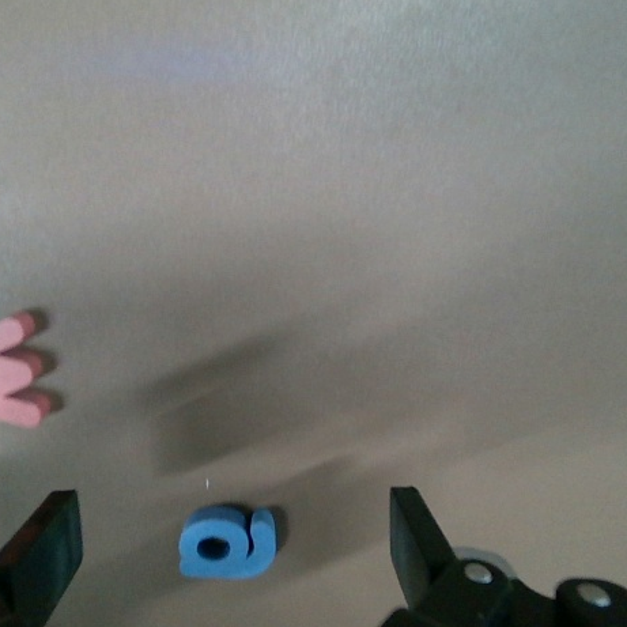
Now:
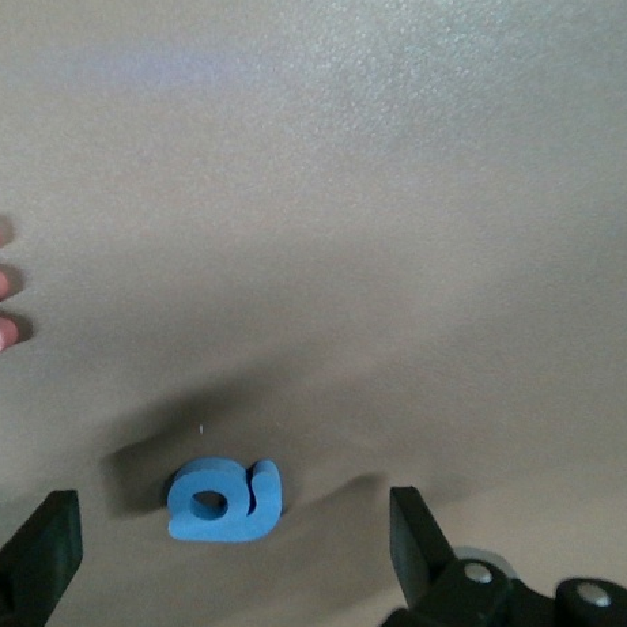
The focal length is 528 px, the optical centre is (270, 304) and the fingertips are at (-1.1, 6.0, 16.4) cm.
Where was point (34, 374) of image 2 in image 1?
[65, 439]
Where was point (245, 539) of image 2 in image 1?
[246, 575]
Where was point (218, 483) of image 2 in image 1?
[220, 531]
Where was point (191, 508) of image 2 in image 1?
[198, 551]
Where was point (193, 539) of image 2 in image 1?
[201, 576]
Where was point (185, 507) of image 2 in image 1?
[193, 551]
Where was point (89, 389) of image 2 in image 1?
[111, 451]
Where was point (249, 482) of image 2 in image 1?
[248, 529]
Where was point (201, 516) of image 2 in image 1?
[207, 557]
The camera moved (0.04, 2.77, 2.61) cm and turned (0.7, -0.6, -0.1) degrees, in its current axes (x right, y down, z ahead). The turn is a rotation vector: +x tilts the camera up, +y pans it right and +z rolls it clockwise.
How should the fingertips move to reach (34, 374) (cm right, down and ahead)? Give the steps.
Match in image 1: (65, 439)
Lens distortion: small
Without the rotation = (65, 439) rotated by (-0.7, 0.6, 0.1) degrees = (70, 445)
Disparity in y = 445 - 374 = 71 px
Pixels from centre = 445 - 304 = 141 px
Depth = (focal length · move down - pixels from centre · move ahead) / disparity = (528 · 2.77 - 141 · 2.61) / 71 = (1462.56 - 368.01) / 71 = 1094.55 / 71 = 15.4 cm
Right of the camera = (x - centre x) · depth / focal length = (34 - 270) · 15.4 / 528 = -6.9 cm
Down from the camera = (y - centre y) · depth / focal length = (374 - 304) · 15.4 / 528 = 2.0 cm
From the fingertips = (right, down, depth) - fingertips = (-6.9, 2.0, 15.4) - (-1.1, 6.0, 16.4) = (-5.8, -4.0, -1.0) cm
Between the fingers? no
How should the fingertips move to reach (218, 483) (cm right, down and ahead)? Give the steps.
Match in image 1: (220, 531)
Lens distortion: small
Without the rotation = (220, 531) rotated by (-0.7, 0.6, 0.1) degrees = (225, 538)
Disparity in y = 538 - 483 = 55 px
Pixels from centre = 538 - 304 = 234 px
Depth = (focal length · move down - pixels from centre · move ahead) / disparity = (528 · 2.77 - 234 · 2.61) / 55 = (1462.56 - 610.74) / 55 = 851.82 / 55 = 15.5 cm
Right of the camera = (x - centre x) · depth / focal length = (218 - 270) · 15.5 / 528 = -1.5 cm
Down from the camera = (y - centre y) · depth / focal length = (483 - 304) · 15.5 / 528 = 5.3 cm
From the fingertips = (right, down, depth) - fingertips = (-1.5, 5.3, 15.5) - (-1.1, 6.0, 16.4) = (-0.4, -0.7, -0.9) cm
Between the fingers? yes
